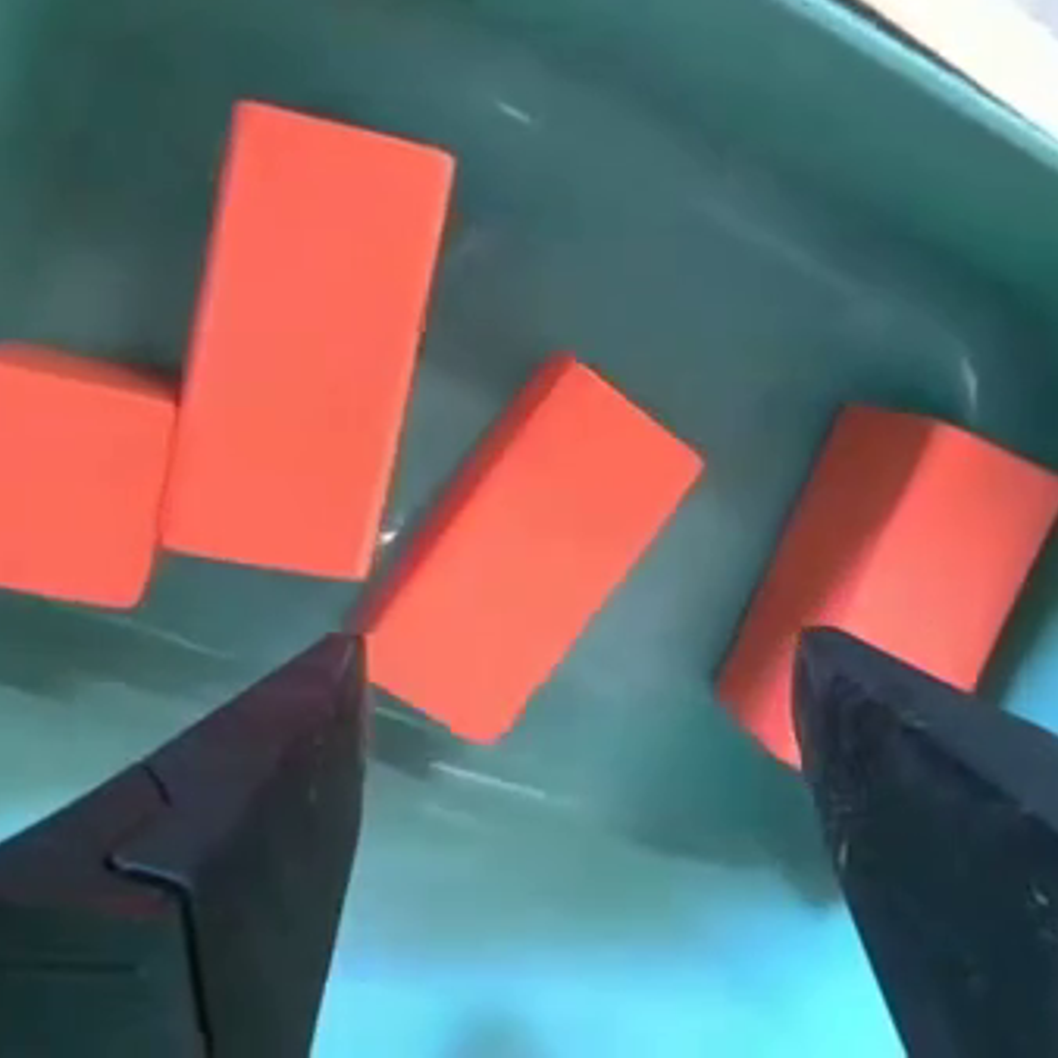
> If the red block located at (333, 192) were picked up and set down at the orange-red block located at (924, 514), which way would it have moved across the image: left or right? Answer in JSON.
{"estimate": "right"}
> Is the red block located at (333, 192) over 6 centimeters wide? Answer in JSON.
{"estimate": false}
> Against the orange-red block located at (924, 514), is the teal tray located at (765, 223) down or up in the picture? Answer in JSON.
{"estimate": "up"}
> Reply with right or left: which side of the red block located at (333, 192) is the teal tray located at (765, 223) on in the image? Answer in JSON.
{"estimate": "right"}
